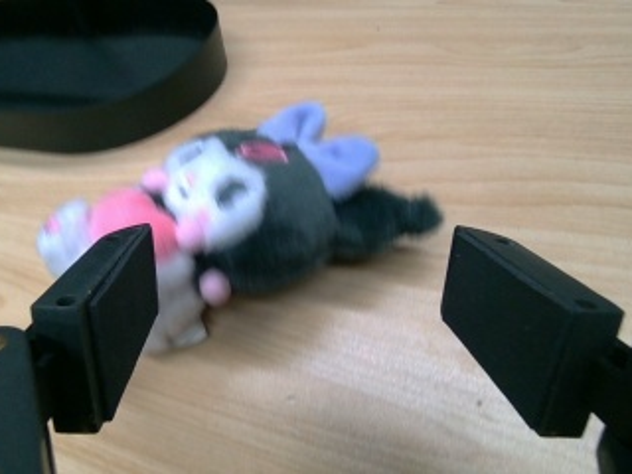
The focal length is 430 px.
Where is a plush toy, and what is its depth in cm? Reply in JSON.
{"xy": [259, 206], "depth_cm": 13.7}
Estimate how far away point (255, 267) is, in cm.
14.8
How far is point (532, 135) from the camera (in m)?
0.20
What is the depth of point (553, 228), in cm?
16.6
